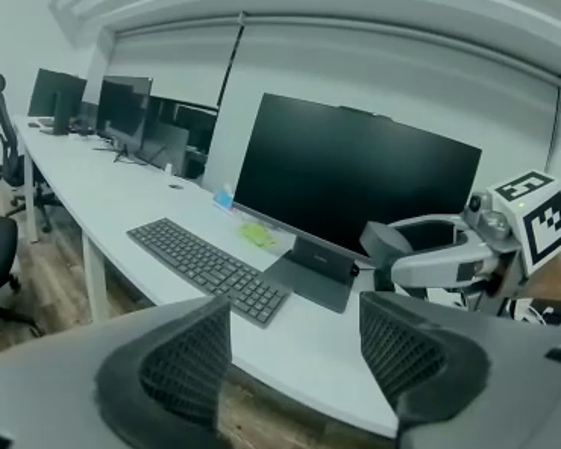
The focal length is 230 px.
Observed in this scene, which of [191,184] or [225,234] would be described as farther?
[191,184]

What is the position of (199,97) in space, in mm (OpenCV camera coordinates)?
(-546, -812, 1313)

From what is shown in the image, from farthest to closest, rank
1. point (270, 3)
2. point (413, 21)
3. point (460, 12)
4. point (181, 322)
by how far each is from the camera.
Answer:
1. point (270, 3)
2. point (413, 21)
3. point (460, 12)
4. point (181, 322)

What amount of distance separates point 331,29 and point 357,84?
345 millimetres

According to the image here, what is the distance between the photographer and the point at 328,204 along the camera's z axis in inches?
20.54

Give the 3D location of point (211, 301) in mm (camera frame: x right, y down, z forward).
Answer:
(-28, 31, 92)

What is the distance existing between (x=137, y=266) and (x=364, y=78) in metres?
1.122

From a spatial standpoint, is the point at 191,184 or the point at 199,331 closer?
the point at 199,331

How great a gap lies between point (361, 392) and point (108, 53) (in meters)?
3.110

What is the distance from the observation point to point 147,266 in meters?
0.476

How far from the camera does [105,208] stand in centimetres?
62.6

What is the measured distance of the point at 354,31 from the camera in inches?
32.97

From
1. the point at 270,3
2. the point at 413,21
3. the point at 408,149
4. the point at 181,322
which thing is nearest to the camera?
the point at 181,322

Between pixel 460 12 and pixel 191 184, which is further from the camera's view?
pixel 191 184

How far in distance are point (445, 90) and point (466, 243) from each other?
987mm

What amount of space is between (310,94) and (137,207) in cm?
91.7

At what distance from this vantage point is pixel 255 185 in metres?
0.592

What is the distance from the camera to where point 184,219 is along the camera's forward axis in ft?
2.422

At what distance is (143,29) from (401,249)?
2503 mm

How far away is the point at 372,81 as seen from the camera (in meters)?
0.871

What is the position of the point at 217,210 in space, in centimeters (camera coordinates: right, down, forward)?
(-25.0, -5.4, 89.6)

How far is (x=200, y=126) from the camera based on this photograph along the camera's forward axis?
1.351 meters

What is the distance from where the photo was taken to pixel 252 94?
114.8 cm
